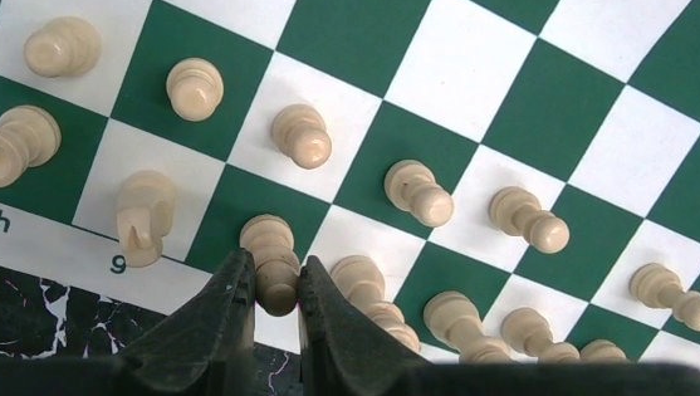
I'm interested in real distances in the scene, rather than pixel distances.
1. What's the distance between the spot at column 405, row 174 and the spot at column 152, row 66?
8.3 cm
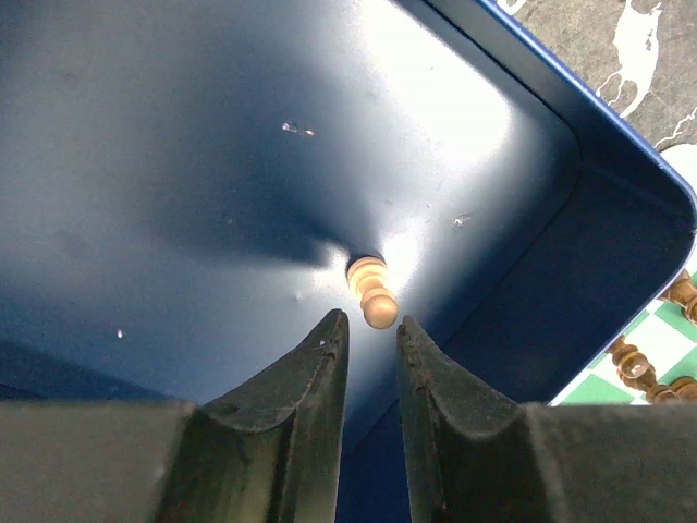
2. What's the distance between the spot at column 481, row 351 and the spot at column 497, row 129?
7.7 cm
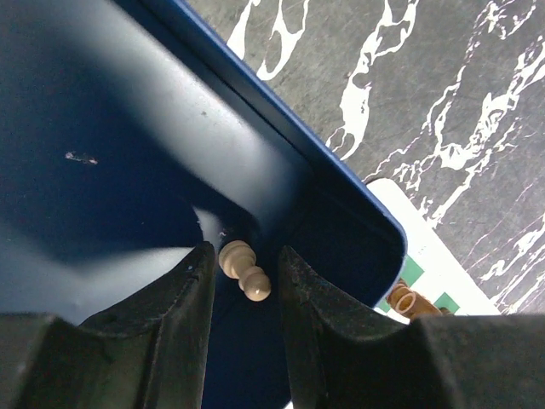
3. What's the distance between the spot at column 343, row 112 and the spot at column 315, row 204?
4.2 cm
